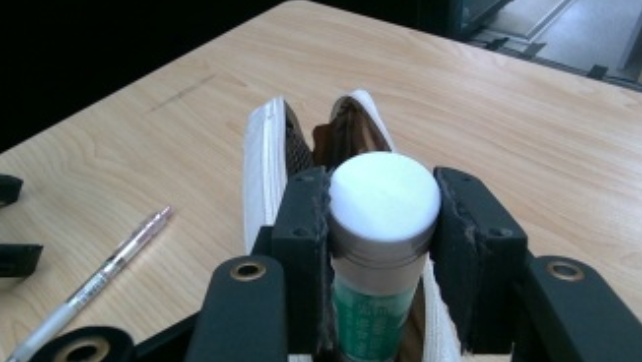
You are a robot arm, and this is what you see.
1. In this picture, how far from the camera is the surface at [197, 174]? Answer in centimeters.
Close to 37.7 cm.
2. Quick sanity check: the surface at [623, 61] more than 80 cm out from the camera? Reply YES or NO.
YES
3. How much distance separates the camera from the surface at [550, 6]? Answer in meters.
Maybe 1.782 m.
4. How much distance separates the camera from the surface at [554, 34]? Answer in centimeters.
Roughly 162.2 cm from the viewpoint.
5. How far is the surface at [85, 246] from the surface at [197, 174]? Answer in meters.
I get 0.101 m.
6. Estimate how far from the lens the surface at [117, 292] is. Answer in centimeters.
Depth: 30.4 cm.
